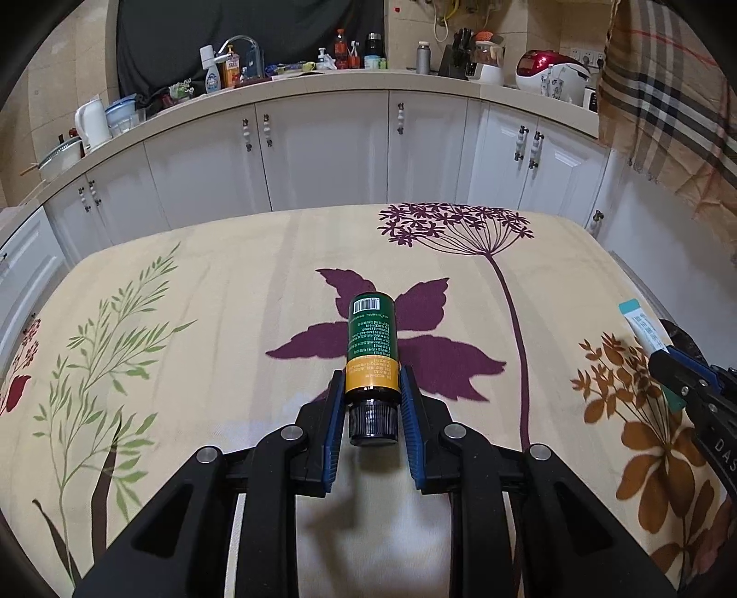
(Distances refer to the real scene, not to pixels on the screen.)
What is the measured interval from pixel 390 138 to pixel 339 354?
3.033 feet

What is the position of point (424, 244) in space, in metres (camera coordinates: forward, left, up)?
(0.235, -0.044, 0.055)

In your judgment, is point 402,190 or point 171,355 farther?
point 402,190

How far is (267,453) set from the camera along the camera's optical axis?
0.066 m

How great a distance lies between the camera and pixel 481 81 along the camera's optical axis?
2.684 ft

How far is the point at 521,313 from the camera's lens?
0.179 metres

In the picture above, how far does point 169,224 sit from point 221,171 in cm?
31.0

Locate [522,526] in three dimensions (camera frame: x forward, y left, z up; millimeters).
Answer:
(49, -39, -57)

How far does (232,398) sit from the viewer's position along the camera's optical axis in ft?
0.450

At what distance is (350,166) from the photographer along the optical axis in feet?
2.952

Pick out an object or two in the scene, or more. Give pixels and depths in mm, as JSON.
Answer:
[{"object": "small green-and-orange bottle", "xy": [371, 343], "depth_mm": 116}, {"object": "floral tablecloth", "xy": [207, 299], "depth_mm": 192}]

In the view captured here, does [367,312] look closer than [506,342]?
Yes

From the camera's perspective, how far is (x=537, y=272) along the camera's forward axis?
0.211 m

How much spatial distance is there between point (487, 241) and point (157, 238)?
0.381 metres

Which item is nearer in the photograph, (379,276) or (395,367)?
(395,367)

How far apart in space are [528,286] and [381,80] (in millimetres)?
847

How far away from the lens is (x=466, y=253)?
0.746ft

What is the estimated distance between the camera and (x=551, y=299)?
0.189m
